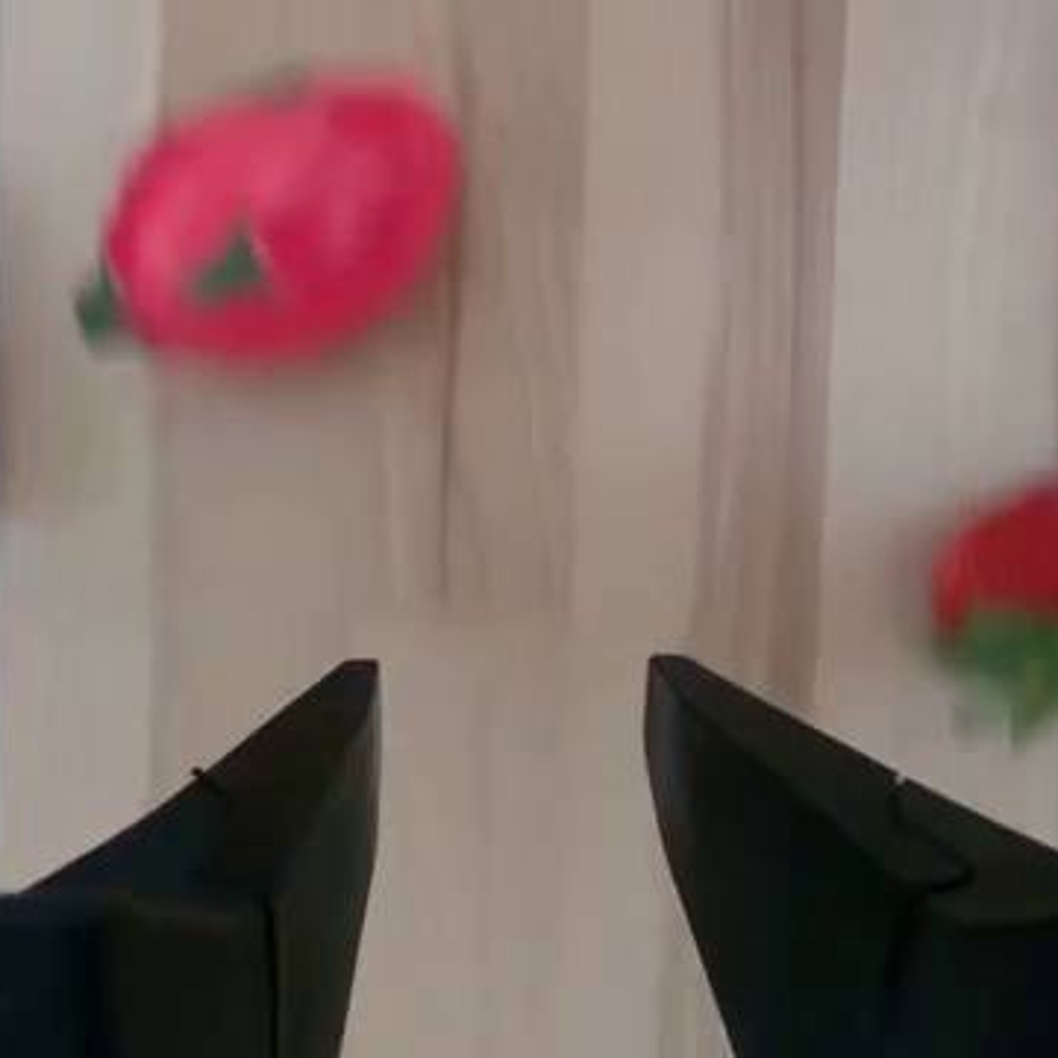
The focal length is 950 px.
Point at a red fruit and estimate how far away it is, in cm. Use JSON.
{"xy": [286, 195], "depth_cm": 15.5}
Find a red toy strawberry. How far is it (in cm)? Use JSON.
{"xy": [1044, 577], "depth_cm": 14.3}
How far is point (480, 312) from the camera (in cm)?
19.1
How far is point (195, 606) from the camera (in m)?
0.21
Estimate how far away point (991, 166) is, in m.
0.17
